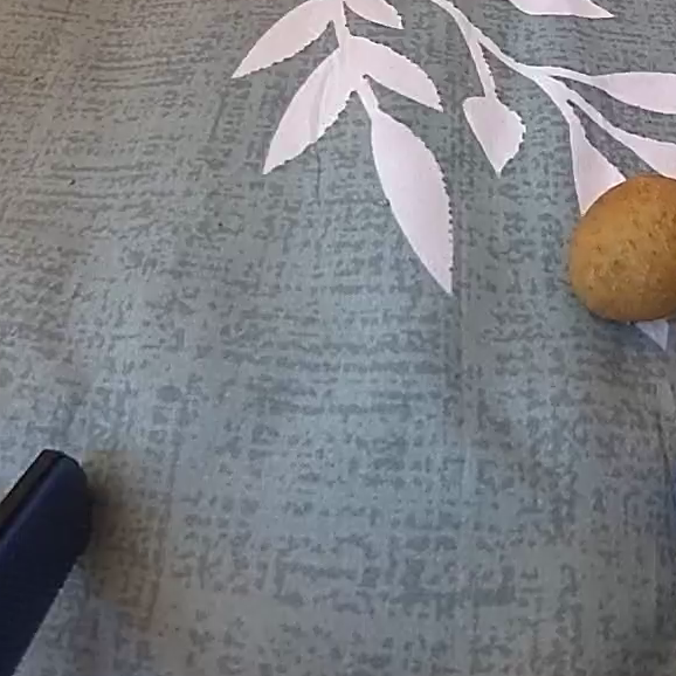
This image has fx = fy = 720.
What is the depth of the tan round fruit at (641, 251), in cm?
12.9
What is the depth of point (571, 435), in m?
0.116
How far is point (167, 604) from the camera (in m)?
0.098
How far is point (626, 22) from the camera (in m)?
0.186
